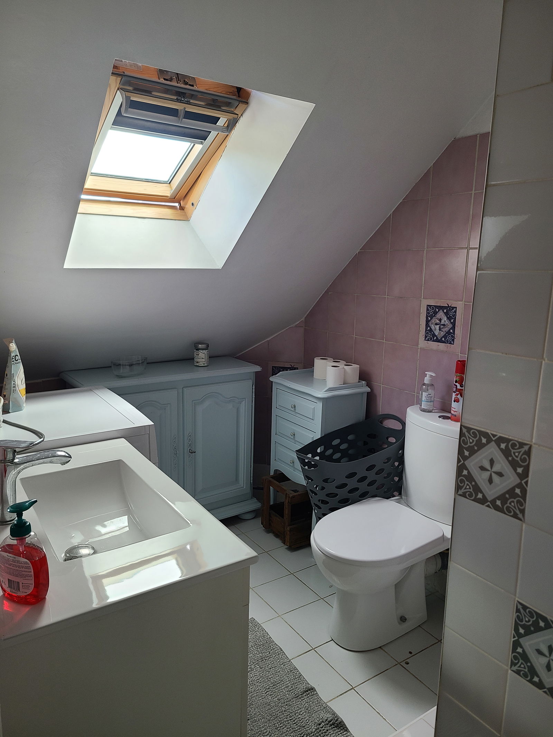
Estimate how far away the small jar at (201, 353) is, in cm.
285.0
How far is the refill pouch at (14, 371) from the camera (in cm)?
176.1
